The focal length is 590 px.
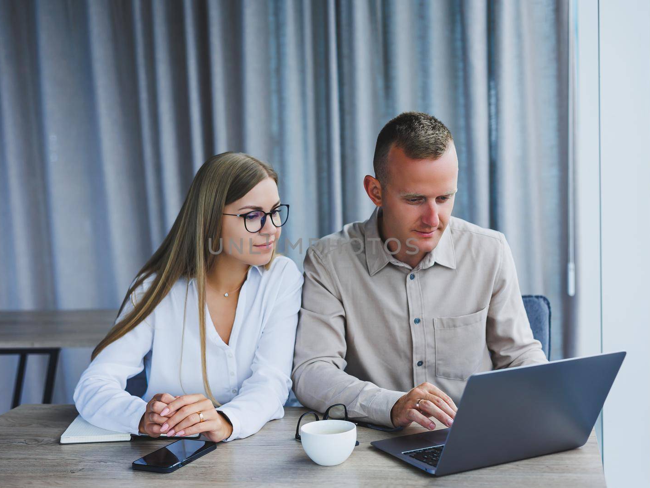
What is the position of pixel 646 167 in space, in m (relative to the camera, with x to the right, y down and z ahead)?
(0.93, -0.22, 1.73)

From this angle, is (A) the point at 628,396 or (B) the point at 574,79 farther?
(B) the point at 574,79

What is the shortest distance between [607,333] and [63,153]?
260 centimetres

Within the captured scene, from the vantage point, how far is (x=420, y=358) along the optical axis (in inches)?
61.4

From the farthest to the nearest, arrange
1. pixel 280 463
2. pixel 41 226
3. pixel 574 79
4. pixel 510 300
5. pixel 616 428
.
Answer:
pixel 41 226 > pixel 574 79 > pixel 616 428 > pixel 510 300 > pixel 280 463

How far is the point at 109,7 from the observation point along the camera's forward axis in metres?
2.88

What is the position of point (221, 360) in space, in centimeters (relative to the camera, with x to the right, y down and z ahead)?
(-26, 30, 149)

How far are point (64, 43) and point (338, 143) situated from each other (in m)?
1.51

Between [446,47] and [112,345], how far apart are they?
1943mm

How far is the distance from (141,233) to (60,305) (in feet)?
1.84

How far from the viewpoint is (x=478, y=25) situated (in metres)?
2.51

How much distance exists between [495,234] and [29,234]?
243cm

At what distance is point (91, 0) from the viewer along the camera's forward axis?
112 inches

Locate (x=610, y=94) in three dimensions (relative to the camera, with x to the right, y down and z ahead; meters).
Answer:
(0.88, -0.46, 1.84)

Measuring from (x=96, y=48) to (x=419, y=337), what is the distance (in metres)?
2.25

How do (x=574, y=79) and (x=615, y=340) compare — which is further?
(x=574, y=79)

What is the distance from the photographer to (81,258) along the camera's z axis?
300cm

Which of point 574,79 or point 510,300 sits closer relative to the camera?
point 510,300

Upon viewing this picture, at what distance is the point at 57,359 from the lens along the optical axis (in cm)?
233

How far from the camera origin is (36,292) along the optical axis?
303 centimetres

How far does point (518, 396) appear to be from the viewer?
928 millimetres

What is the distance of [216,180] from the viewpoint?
1.50 metres

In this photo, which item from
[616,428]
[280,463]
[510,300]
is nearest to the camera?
[280,463]
